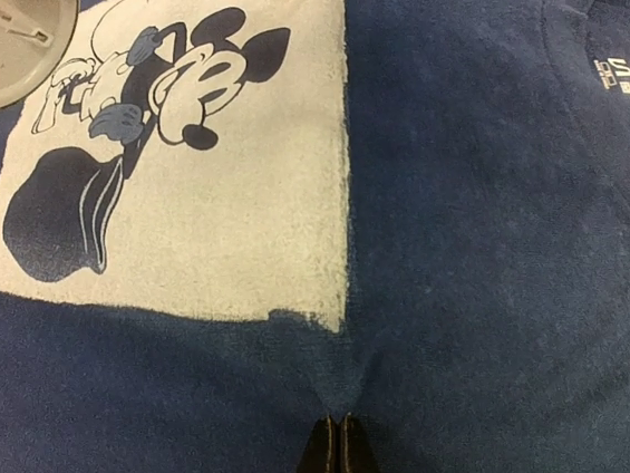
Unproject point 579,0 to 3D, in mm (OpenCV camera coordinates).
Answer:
(122, -112, 121)

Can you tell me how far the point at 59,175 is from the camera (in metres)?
0.137

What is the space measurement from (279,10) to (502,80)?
0.310ft

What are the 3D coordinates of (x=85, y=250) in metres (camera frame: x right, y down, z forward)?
(-0.087, 0.005, 0.124)

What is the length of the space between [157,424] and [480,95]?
150mm

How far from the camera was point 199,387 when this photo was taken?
0.102m

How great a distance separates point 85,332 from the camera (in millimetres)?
114

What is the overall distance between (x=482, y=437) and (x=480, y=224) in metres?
0.061

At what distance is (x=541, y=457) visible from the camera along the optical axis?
0.080 m

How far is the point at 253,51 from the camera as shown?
0.135m

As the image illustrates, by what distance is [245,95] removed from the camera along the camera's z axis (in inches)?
5.11

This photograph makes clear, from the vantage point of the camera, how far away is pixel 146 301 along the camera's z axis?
114 millimetres

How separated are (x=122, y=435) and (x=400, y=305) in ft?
0.325

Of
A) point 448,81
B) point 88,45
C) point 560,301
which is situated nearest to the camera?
point 560,301

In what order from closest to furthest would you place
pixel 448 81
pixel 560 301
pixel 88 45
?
pixel 560 301
pixel 448 81
pixel 88 45

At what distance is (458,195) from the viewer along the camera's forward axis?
0.106m

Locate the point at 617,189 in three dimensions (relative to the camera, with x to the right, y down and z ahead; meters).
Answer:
(0.100, -0.016, 0.097)

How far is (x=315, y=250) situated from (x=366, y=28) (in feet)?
0.293

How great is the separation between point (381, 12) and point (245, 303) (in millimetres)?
122

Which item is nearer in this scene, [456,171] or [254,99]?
[456,171]

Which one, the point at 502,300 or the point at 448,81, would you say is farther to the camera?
the point at 448,81

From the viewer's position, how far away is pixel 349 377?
9.8 cm
